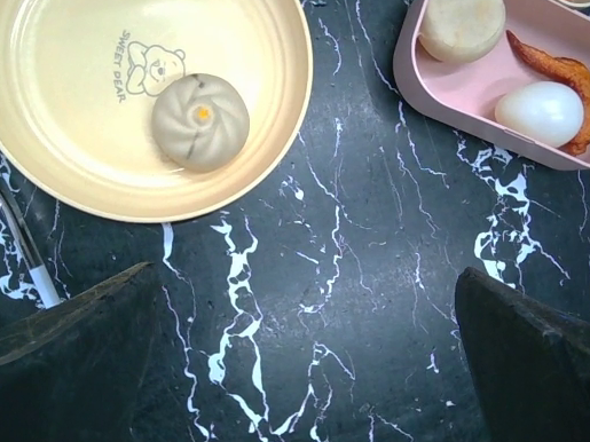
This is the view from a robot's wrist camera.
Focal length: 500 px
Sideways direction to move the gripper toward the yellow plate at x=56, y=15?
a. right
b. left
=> b
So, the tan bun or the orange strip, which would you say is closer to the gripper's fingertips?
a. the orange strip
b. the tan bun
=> b
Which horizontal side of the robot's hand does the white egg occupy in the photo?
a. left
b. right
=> b
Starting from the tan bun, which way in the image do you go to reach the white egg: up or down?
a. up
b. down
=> b
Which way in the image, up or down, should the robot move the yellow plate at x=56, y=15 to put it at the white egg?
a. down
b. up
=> a
